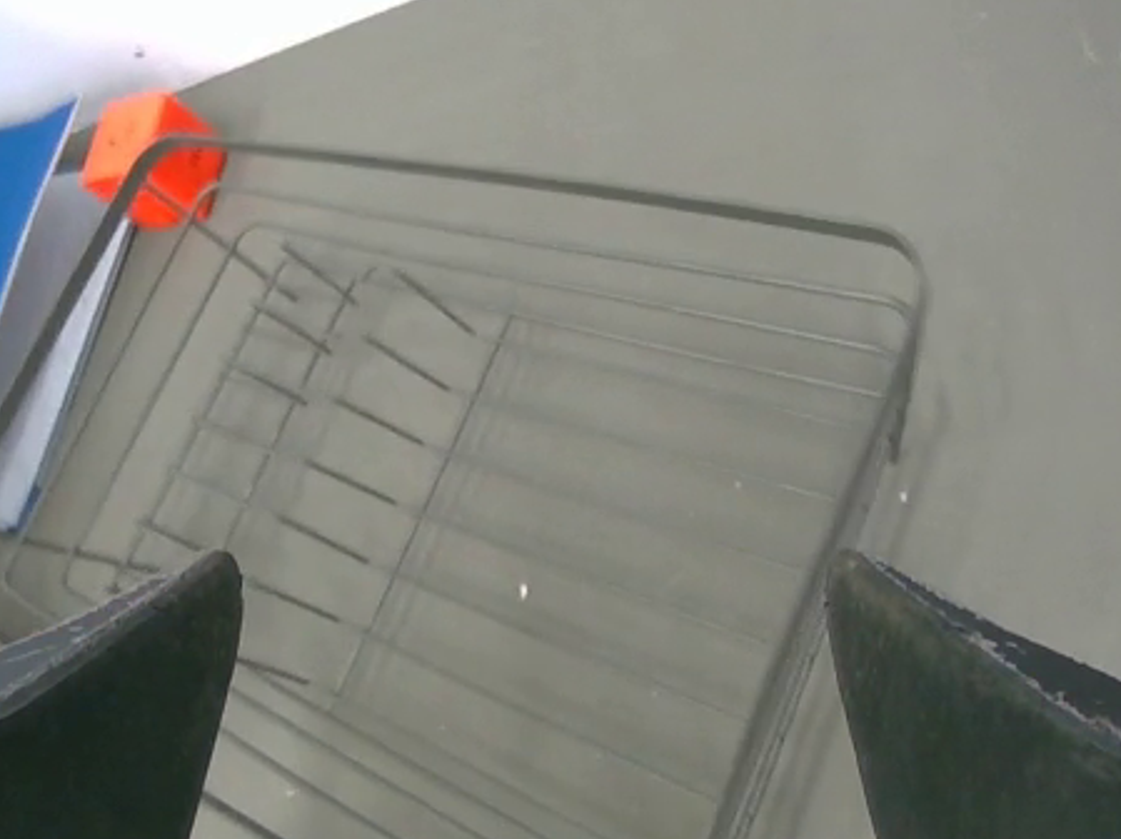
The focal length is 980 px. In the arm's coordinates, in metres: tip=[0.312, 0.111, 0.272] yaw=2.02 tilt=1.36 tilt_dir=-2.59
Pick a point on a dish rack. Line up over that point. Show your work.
Dish rack: pixel (533, 445)
Going straight down, the gripper lands at: (853, 780)
Gap right in the image ≈ -0.129 m
Gap up in the image ≈ 0.161 m
Image right, in the arm's axes = (cos(yaw), sin(yaw)) = (cos(2.02), sin(2.02)) = (-0.434, 0.901)
Image up, in the arm's axes = (-sin(yaw), cos(yaw)) = (-0.901, -0.434)
Move = gap right · image right + gap up · image up = -0.129 · (-0.434, 0.901) + 0.161 · (-0.901, -0.434) = (-0.089, -0.186) m
New position = tip + move = (0.312, 0.111) + (-0.089, -0.186) = (0.223, -0.075) m
Distance to move = √((-0.089)² + (-0.186)²) = 0.206 m
Lined up before moving (within 0.02 m)? 0.206 ≥ 0.02, so no
